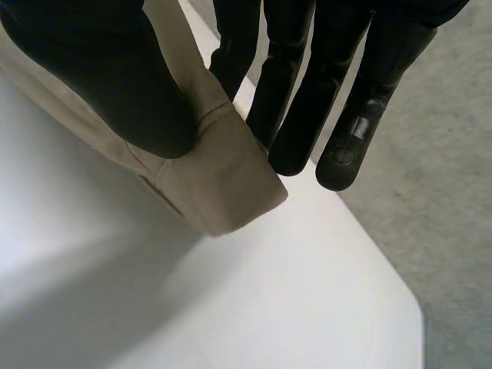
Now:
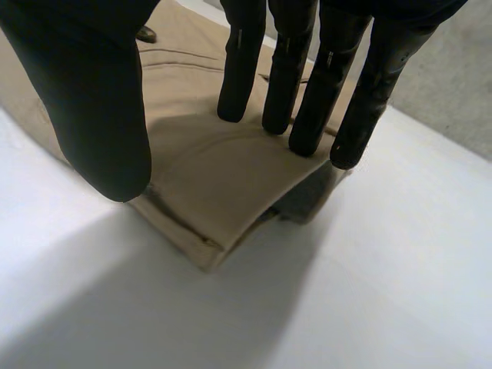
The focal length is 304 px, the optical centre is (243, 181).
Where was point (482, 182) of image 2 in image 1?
[360, 265]
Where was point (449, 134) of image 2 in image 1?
[359, 216]
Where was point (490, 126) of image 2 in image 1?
[387, 222]
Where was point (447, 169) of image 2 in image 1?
[338, 247]
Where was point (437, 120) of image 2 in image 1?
[354, 202]
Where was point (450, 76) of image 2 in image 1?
[372, 173]
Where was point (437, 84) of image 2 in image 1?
[361, 176]
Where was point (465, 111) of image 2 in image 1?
[374, 204]
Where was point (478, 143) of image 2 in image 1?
[376, 231]
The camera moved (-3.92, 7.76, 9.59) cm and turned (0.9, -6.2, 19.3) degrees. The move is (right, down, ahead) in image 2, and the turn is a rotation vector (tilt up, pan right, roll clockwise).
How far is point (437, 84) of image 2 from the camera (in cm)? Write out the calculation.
In image 1: (361, 176)
Lens distortion: small
With the camera's turn undone = (361, 176) rotated by (-0.9, 6.2, -19.3) degrees = (392, 134)
Disparity in y = 134 - 84 = 50 px
Pixels from centre = 134 - 181 = -47 px
Depth = (focal length * move down - pixels from centre * move ahead) / disparity = (304 * 7.76 - (-47) * 9.59) / 50 = (2359.04 - (-450.73)) / 50 = 2809.77 / 50 = 56.2 cm
